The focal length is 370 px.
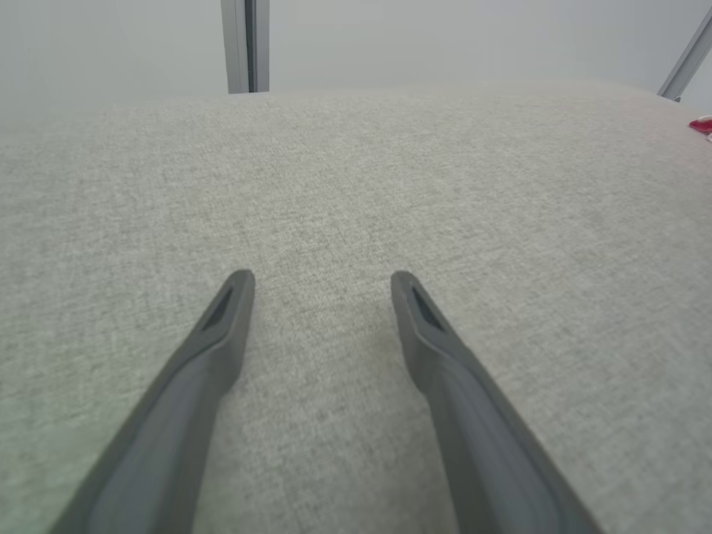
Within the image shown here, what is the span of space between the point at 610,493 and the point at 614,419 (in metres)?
0.019

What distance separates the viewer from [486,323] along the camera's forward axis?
0.366ft

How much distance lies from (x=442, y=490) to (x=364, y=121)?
0.625ft

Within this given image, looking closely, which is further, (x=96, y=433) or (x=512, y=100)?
(x=512, y=100)

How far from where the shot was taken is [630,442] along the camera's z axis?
0.307ft

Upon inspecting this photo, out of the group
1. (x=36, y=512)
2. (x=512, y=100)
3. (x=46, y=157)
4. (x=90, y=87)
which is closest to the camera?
(x=36, y=512)

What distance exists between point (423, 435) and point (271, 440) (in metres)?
0.035

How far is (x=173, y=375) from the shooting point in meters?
0.069

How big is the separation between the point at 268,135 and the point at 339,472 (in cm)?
16.2

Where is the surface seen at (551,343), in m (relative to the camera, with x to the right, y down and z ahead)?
(0.058, 0.022, 0.110)

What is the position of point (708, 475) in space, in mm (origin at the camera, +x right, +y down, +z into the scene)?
(88, 52, 91)

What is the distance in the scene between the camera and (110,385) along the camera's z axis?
0.083 metres

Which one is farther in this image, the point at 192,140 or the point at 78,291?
the point at 192,140

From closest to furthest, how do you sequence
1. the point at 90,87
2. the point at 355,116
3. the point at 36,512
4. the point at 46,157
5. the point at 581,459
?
the point at 36,512
the point at 581,459
the point at 46,157
the point at 355,116
the point at 90,87

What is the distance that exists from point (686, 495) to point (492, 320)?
60 millimetres

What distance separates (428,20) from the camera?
0.565 meters

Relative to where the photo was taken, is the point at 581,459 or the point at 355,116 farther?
the point at 355,116

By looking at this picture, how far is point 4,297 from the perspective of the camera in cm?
9.5

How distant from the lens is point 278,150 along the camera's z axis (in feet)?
0.576

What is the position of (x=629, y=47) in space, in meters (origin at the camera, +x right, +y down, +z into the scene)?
(0.601, -0.483, 0.785)

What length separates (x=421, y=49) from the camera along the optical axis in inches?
23.45

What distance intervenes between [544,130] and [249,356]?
0.231 meters

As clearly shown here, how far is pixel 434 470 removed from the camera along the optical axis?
8.2 cm
